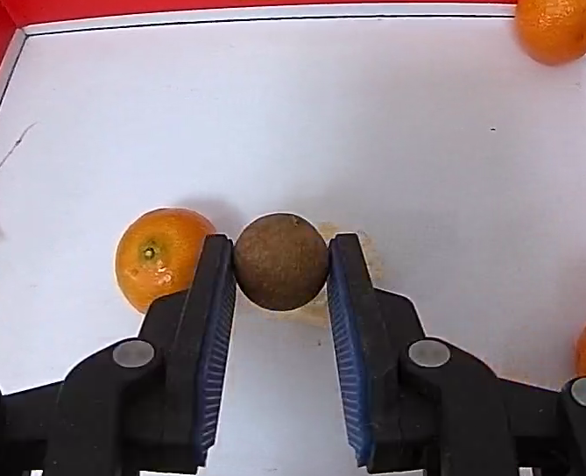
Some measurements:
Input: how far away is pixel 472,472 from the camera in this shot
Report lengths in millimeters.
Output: I'd say 63 millimeters.
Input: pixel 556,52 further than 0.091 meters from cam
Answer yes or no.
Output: yes
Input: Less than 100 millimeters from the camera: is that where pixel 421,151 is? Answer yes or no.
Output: no
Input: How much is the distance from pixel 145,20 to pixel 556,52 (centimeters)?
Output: I get 16.9 centimeters.
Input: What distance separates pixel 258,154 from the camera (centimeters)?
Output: About 18.7 centimeters.
